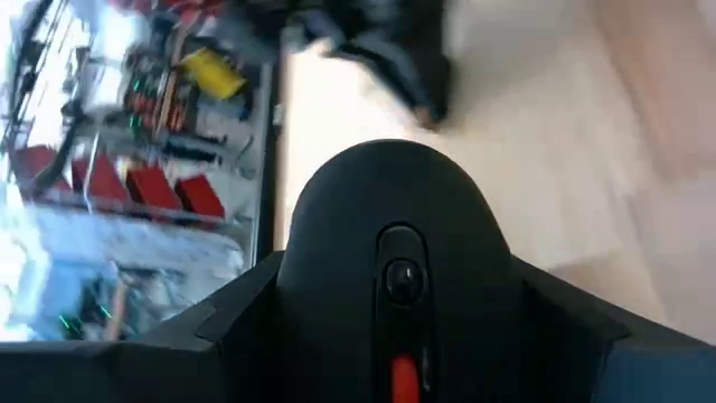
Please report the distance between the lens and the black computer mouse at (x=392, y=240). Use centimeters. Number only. 7.6
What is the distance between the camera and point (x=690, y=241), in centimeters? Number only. 12.0
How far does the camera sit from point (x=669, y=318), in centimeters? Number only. 12.1
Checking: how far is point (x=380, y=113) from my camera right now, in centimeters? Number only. 30.2
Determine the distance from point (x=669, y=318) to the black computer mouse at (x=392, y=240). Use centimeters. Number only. 11.1
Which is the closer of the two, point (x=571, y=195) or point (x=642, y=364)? point (x=642, y=364)
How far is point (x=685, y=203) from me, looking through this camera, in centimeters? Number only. 12.3
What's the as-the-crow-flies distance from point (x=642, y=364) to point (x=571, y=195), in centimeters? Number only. 11.8
